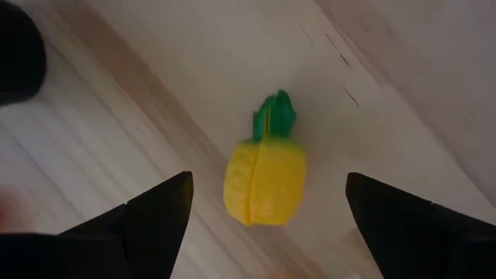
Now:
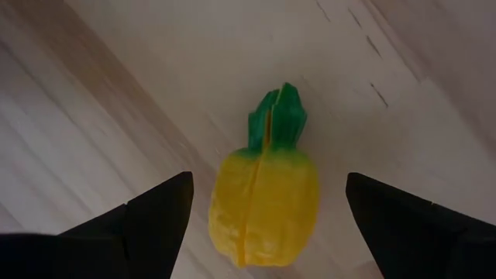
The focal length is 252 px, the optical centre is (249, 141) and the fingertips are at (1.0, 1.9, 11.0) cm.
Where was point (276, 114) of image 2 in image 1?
[272, 113]
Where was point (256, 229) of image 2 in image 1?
[258, 196]
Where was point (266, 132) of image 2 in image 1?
[265, 126]
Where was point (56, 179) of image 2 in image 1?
[100, 165]
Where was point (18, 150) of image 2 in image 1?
[72, 143]
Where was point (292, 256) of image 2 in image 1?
[286, 217]
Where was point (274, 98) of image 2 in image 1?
[271, 101]
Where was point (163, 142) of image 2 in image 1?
[187, 136]
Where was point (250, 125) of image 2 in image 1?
[253, 119]
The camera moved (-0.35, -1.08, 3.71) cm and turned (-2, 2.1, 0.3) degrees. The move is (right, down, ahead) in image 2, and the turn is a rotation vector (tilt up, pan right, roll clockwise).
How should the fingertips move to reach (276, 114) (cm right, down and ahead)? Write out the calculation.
Same point in image 1: (272, 113)
Lens distortion: small
With the camera's turn undone = (272, 113) rotated by (2, -2.1, -0.3) degrees = (263, 104)
Shift in x = 263 - 276 = -13 px
Pixels from centre = 263 - 249 = 14 px
Depth = (focal length × move right - pixels from centre × move ahead) / shift = (252 × (-0.35) - 14 × 3.71) / (-13) = (-88.2 - 51.94) / (-13) = -140.14 / (-13) = 10.8 cm
Right of the camera = (x - centre x) × depth / focal length = (276 - 249) × 10.8 / 252 = 1.2 cm
Down from the camera = (y - centre y) × depth / focal length = (114 - 141) × 10.8 / 252 = -1.2 cm
From the fingertips = (right, down, depth) - fingertips = (1.2, -1.2, 10.8) - (1.0, 1.9, 11.0) = (0.2, -3.1, -0.2) cm
If I closed now, would that point be between the fingertips? no
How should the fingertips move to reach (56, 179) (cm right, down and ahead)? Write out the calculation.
Same point in image 1: (100, 165)
Lens distortion: small
With the camera's turn undone = (100, 165) rotated by (2, -2.1, -0.3) degrees = (88, 157)
Shift in x = 88 - 56 = 32 px
Pixels from centre = 88 - 249 = -161 px
Depth = (focal length × move right - pixels from centre × move ahead) / shift = (252 × (-0.35) - (-161) × 3.71) / 32 = (-88.2 - (-597.31)) / 32 = 509.11 / 32 = 15.9 cm
Right of the camera ≈ -12.4 cm
Down from the camera ≈ 2.4 cm
From the fingertips = (right, down, depth) - fingertips = (-12.4, 2.4, 15.9) - (1.0, 1.9, 11.0) = (-13.4, 0.5, 4.9) cm
If I closed now, would that point be between the fingertips? no
